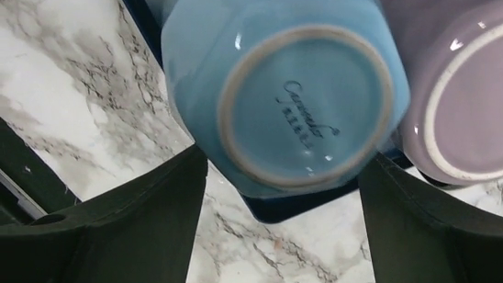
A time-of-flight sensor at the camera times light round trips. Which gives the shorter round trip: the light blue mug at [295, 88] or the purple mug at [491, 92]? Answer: The light blue mug
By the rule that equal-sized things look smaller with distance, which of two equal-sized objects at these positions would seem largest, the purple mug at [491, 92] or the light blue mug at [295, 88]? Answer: The light blue mug
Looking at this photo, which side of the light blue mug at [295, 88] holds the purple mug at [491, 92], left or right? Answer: Right
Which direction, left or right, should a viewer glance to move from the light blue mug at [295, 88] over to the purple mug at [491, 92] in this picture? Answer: Right
